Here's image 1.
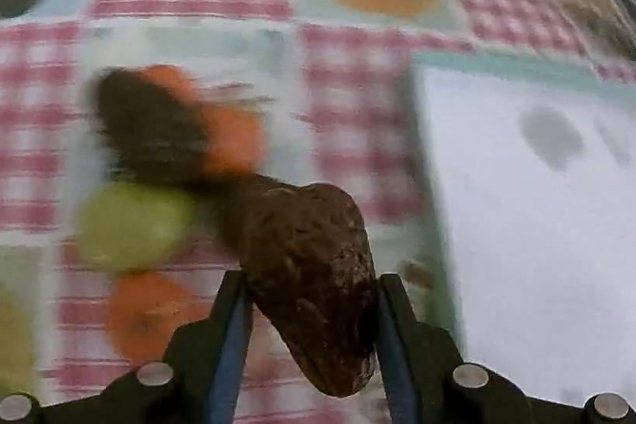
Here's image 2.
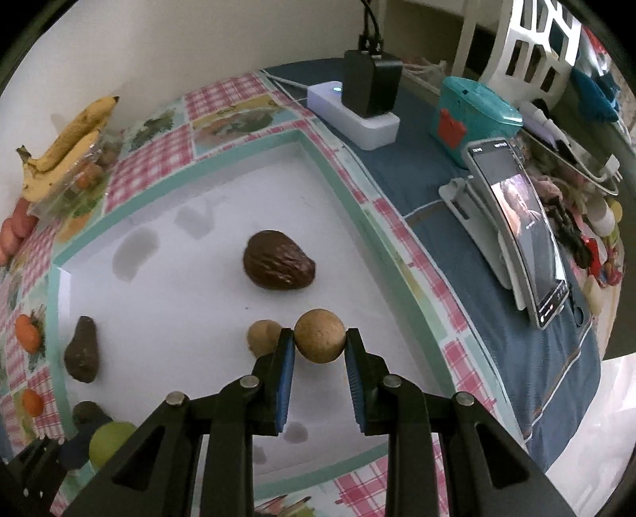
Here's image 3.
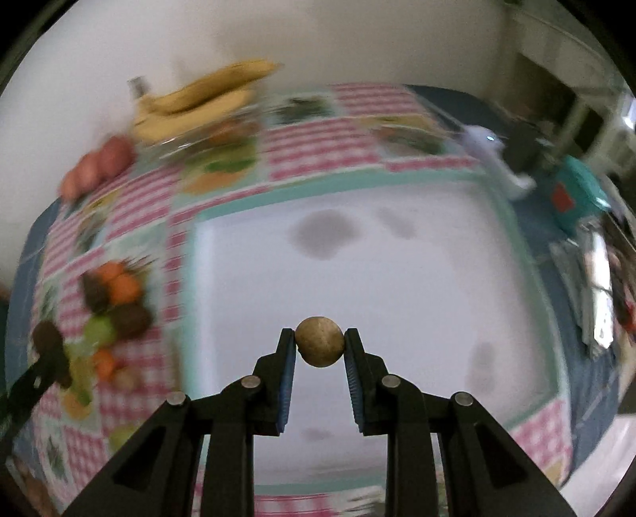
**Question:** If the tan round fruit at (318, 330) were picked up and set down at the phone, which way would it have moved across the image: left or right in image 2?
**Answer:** right

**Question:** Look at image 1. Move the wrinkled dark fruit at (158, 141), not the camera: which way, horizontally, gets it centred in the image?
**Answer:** right

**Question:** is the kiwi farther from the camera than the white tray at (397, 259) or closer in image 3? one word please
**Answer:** closer

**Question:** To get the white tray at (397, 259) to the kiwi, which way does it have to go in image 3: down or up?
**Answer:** down

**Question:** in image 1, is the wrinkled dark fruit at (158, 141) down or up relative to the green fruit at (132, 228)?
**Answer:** up

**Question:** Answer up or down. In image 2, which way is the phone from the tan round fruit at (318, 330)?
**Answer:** up

